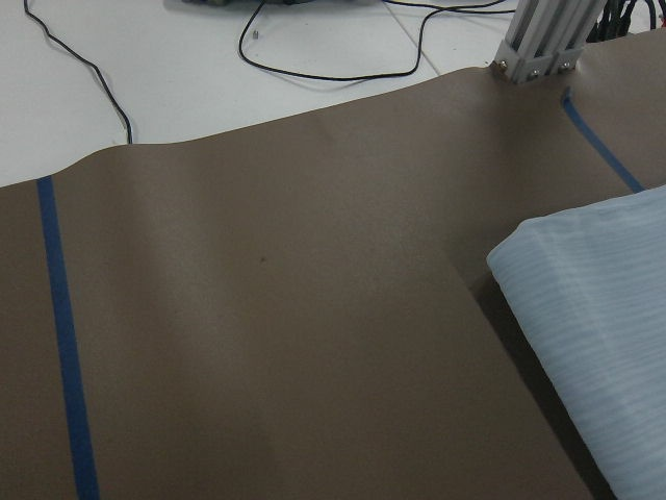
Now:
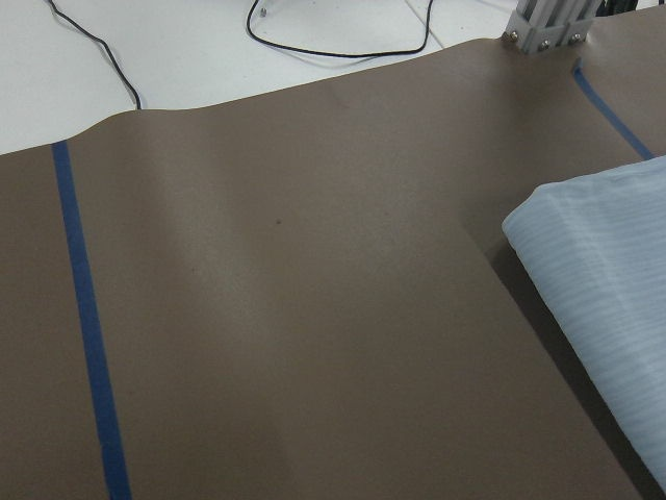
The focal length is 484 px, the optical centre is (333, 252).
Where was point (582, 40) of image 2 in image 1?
[571, 68]
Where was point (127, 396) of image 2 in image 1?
[107, 441]
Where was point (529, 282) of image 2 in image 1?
[513, 319]
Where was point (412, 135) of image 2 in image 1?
[398, 168]
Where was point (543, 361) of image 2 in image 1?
[527, 402]
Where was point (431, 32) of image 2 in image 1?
[423, 54]
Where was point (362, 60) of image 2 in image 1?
[354, 83]
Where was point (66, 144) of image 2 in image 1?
[51, 179]
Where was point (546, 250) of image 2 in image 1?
[530, 288]
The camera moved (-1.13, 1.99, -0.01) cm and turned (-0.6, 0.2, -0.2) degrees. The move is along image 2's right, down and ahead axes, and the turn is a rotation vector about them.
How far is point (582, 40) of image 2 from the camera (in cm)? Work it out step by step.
In image 1: (571, 68)
Lens distortion: small
Corrected for the turn = (571, 68) rotated by (0.6, -0.2, 0.2) degrees = (571, 63)
Disparity in y = 63 - 40 = 23 px
Pixels from centre = 63 - 252 = -189 px
Depth = (focal length * move down - pixels from centre * move ahead) / disparity = (484 * 1.99 - (-189) * (-0.01)) / 23 = (963.16 - 1.89) / 23 = 961.27 / 23 = 41.8 cm
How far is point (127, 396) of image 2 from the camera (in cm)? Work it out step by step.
In image 1: (107, 441)
Lens distortion: small
Corrected for the turn = (107, 441) rotated by (0.6, -0.2, 0.2) degrees = (105, 435)
Disparity in y = 435 - 396 = 39 px
Pixels from centre = 435 - 252 = 183 px
Depth = (focal length * move down - pixels from centre * move ahead) / disparity = (484 * 1.99 - 183 * (-0.01)) / 39 = (963.16 - (-1.83)) / 39 = 964.99 / 39 = 24.7 cm
